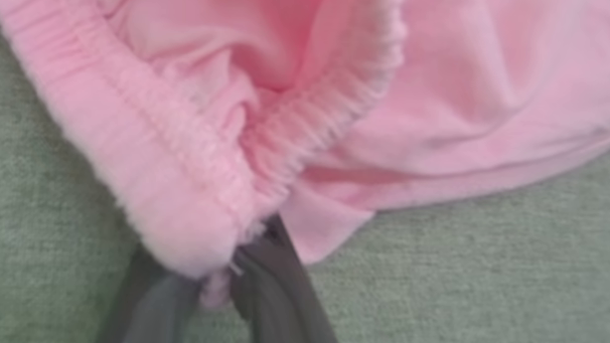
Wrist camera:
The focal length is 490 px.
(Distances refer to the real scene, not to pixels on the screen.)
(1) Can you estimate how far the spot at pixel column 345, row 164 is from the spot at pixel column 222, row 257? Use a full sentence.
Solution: The spot at pixel column 222, row 257 and the spot at pixel column 345, row 164 are 3.5 cm apart.
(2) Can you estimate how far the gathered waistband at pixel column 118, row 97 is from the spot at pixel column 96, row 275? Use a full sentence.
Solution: The spot at pixel column 96, row 275 and the gathered waistband at pixel column 118, row 97 are 3.2 cm apart.
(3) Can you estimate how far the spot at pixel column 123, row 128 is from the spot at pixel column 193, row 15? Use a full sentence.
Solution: The spot at pixel column 193, row 15 and the spot at pixel column 123, row 128 are 2.6 cm apart.
